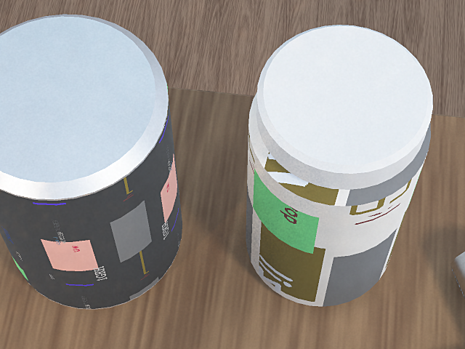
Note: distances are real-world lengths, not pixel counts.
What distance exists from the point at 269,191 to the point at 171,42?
3.160ft

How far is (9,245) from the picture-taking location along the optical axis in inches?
14.82

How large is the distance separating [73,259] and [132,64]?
0.076m

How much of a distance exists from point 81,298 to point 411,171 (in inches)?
5.83

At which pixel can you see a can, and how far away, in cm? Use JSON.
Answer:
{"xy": [86, 161], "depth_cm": 31.8}

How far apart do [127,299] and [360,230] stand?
0.113 meters

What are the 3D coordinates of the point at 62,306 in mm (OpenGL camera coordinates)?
(-71, -55, -411)

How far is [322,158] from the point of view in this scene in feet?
1.008

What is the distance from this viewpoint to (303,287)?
38.9cm

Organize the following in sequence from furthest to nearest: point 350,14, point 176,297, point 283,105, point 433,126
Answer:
1. point 350,14
2. point 433,126
3. point 176,297
4. point 283,105

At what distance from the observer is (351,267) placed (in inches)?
14.61

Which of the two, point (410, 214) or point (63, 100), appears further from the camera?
point (410, 214)

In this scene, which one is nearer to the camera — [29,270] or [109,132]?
[109,132]

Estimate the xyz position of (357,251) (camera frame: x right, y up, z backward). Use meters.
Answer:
(0.046, -0.028, -0.358)

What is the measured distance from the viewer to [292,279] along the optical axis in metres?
0.387

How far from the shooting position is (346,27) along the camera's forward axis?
0.331m

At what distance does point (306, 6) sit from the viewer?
130.6 centimetres

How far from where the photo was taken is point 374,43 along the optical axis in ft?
1.075
